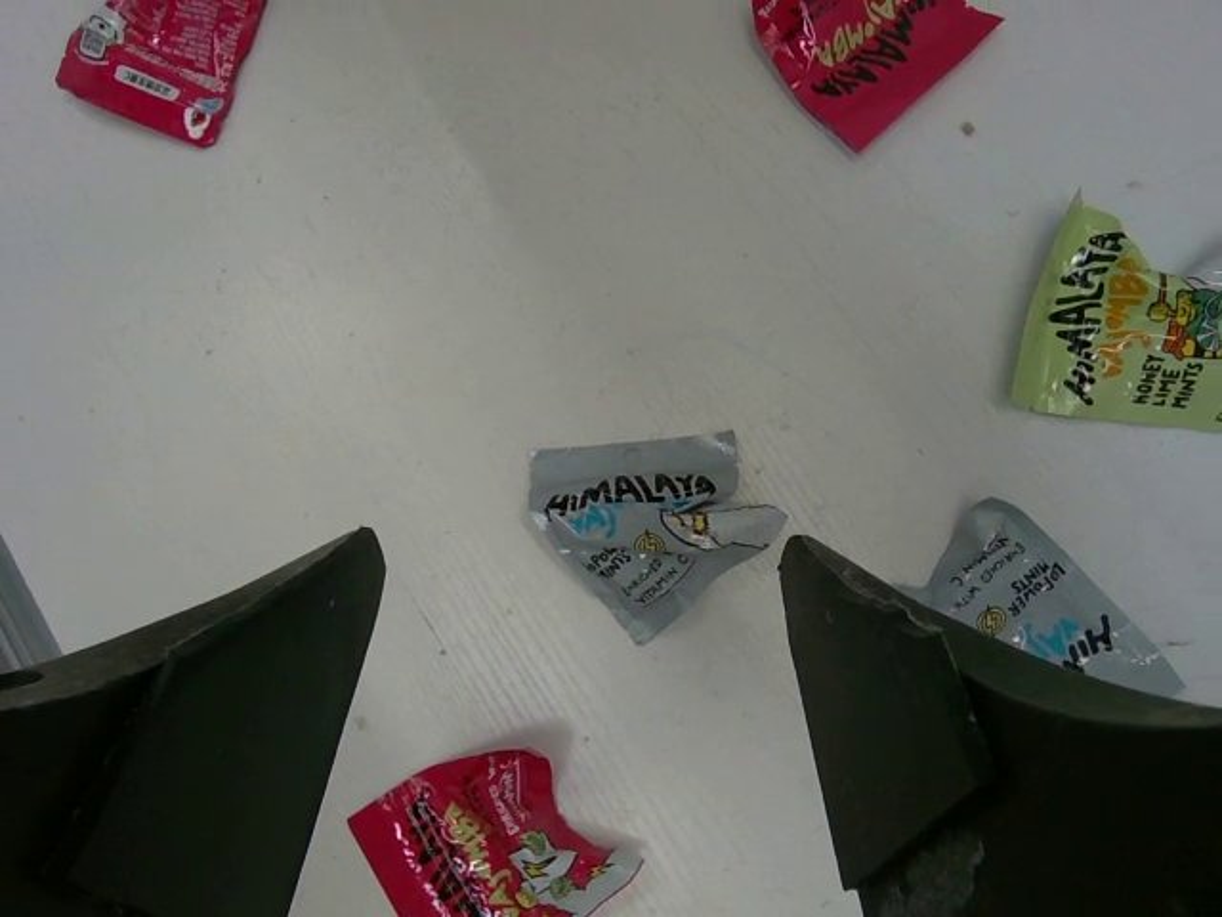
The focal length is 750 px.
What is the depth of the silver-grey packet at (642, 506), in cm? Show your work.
Physical size ≈ 9.0 cm
Opposite edges: (570, 564), (733, 435)
Size in pixels = √((733 − 570)² + (564 − 435)²) = 208 px
Distance from the camera = focal length × physical size / size in pixels = 750 × 9.0 / 208 = 32.5 cm
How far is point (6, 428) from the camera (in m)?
0.365
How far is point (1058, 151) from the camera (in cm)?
32.6
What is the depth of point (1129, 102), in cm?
32.6
